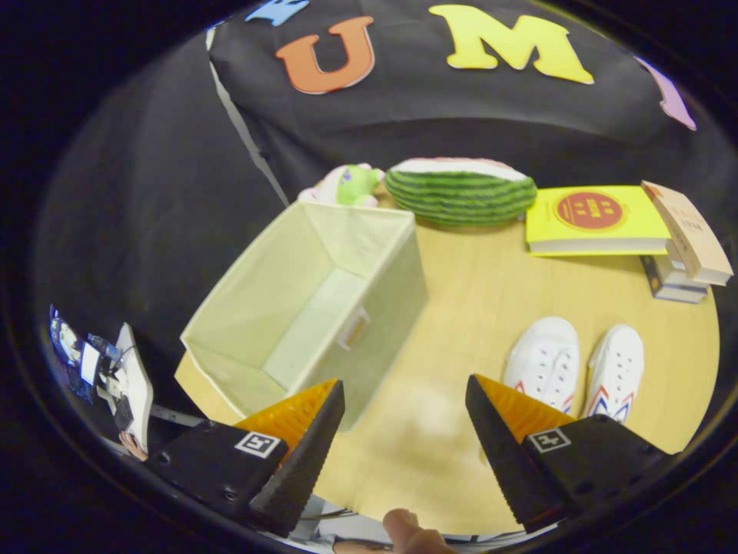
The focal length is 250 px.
Distance of the surface at (563,300) from the lens?
A: 567 mm
B: 289 mm
C: 147 mm
-> B
Estimate how far from the lens the surface at (543,157) is.
A: 421 mm
B: 610 mm
C: 291 mm
D: 201 mm
-> A
Is the worktop @ (470,308) more than 200 mm from where the picture was taken?
A: No
B: Yes
-> B
Going by depth from the camera, is the surface at (584,382) the nearer one relative to the surface at (390,134)?
A: Yes
B: No
-> A
How far back from the lens is the surface at (462,250)?
A: 416 mm
B: 898 mm
-> A
Estimate depth: the surface at (503,118).
A: 395 mm
B: 670 mm
-> A
How far is the surface at (390,134) from the worktop @ (470,308)?
A: 563 mm
B: 287 mm
-> A
